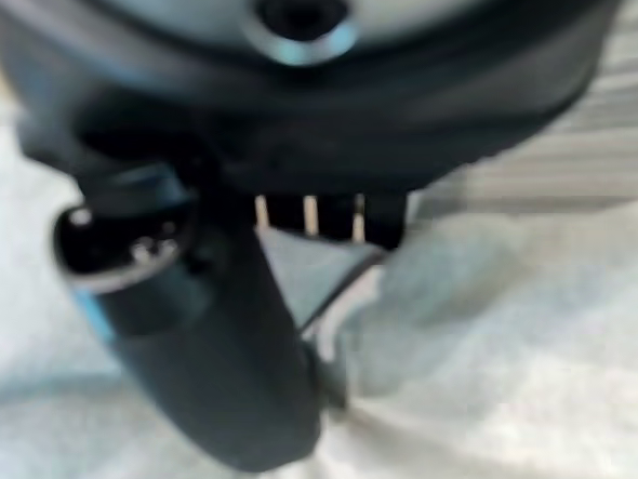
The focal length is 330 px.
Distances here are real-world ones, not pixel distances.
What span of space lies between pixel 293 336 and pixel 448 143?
6.8cm

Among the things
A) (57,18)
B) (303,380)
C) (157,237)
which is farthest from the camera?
(303,380)

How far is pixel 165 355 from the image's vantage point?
7.3 centimetres

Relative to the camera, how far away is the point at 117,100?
0.168 feet

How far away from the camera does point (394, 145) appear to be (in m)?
0.06

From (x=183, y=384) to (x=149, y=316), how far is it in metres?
0.02

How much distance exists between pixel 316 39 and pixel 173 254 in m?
0.05

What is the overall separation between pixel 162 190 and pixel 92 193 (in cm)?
1.4

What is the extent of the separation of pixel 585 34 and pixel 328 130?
0.149 ft

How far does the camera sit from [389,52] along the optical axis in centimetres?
4.9

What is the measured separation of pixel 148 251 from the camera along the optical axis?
67mm

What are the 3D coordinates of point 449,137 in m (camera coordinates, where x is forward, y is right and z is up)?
(0.063, 0.025, 0.019)

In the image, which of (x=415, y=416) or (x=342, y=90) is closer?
(x=342, y=90)

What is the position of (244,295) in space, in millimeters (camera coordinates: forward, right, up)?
(79, -18, -14)

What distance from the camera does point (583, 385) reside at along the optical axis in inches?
3.99

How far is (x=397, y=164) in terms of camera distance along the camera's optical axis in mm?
68

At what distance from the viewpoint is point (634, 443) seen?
0.297 feet

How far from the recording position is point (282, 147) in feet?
0.20

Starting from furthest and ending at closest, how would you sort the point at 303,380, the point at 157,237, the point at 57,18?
the point at 303,380, the point at 157,237, the point at 57,18

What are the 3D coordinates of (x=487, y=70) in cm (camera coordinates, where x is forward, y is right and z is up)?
(5.3, 2.7, 2.7)

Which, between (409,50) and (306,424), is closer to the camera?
(409,50)

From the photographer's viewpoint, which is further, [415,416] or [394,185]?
[415,416]

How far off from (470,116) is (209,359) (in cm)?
7.6
